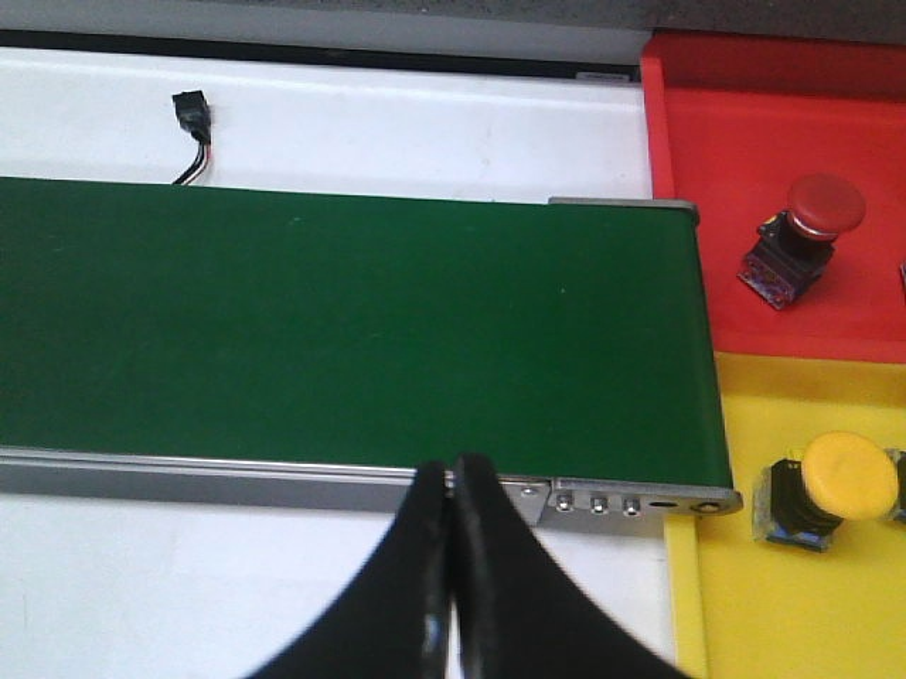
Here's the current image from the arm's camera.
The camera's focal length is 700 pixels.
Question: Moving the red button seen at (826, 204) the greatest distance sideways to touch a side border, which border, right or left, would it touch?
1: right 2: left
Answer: 2

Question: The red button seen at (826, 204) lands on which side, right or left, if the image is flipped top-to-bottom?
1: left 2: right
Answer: 2

